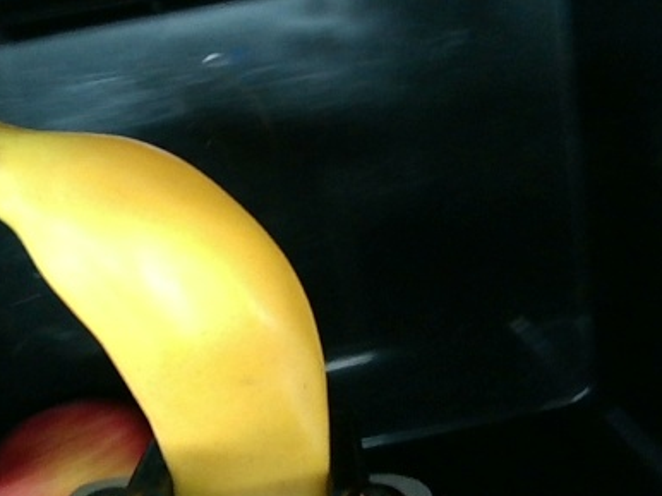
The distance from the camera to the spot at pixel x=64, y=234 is 12.1cm.
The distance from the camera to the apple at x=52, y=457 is 25.9cm.
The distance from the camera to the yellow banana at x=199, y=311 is 12.1cm.
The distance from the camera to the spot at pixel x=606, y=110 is 27.2cm.
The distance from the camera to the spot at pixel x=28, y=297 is 28.8cm.
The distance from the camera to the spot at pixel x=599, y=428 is 32.5cm.
